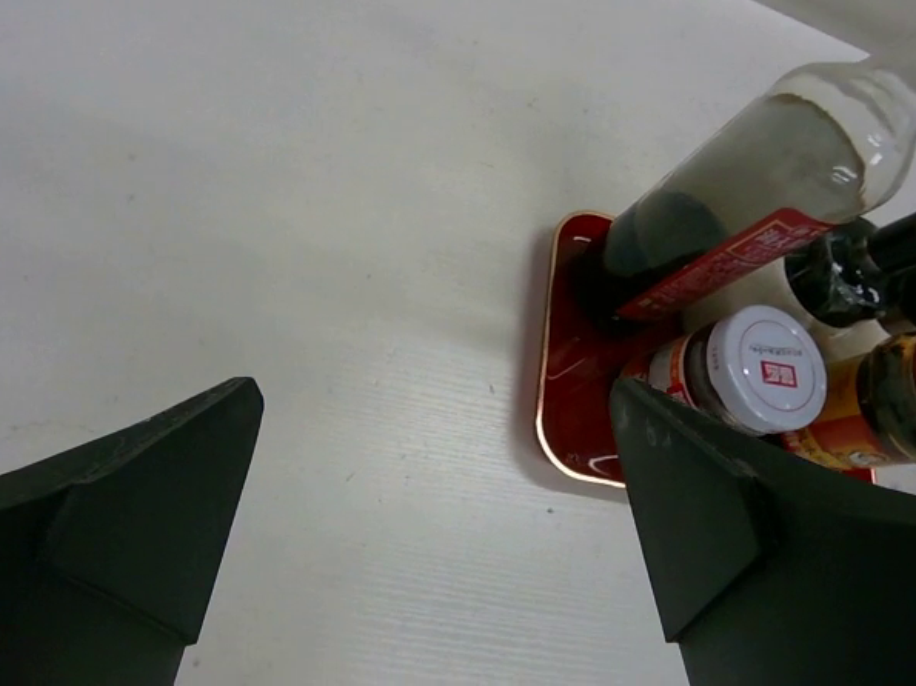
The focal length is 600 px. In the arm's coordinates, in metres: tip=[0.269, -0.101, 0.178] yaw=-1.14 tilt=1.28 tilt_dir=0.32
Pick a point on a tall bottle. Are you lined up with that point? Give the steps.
Tall bottle: pixel (818, 151)
Spot straight below the gripper: (328, 478)
Gap right in the picture ~ 0.146 m
Gap up in the picture ~ 0.102 m
Picture right, in the arm's axes = (cos(yaw), sin(yaw)) = (cos(-1.14), sin(-1.14)) = (0.418, -0.909)
Picture up, in the arm's axes = (-sin(yaw), cos(yaw)) = (0.909, 0.418)
Move = gap right * picture right + gap up * picture up = 0.146 * (0.418, -0.909) + 0.102 * (0.909, 0.418) = (0.154, -0.090) m
Goal = tip + move = (0.269, -0.101) + (0.154, -0.090) = (0.423, -0.191) m
Distance to move = sqrt(0.154**2 + (-0.090)**2) = 0.178 m
Lined up (within 0.02 m)? 0.178 >= 0.02, so no
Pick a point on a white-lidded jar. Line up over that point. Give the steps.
White-lidded jar: pixel (748, 369)
Spot straight below the gripper: (328, 478)
Gap right in the picture ~ 0.174 m
Gap up in the picture ~ 0.042 m
Picture right, in the arm's axes = (cos(yaw), sin(yaw)) = (cos(-1.14), sin(-1.14)) = (0.418, -0.909)
Picture up, in the arm's axes = (-sin(yaw), cos(yaw)) = (0.909, 0.418)
Move = gap right * picture right + gap up * picture up = 0.174 * (0.418, -0.909) + 0.042 * (0.909, 0.418) = (0.111, -0.141) m
Goal = tip + move = (0.269, -0.101) + (0.111, -0.141) = (0.380, -0.242) m
Distance to move = sqrt(0.111**2 + (-0.141)**2) = 0.179 m
Lined up before moving (within 0.02 m)? 0.179 >= 0.02, so no
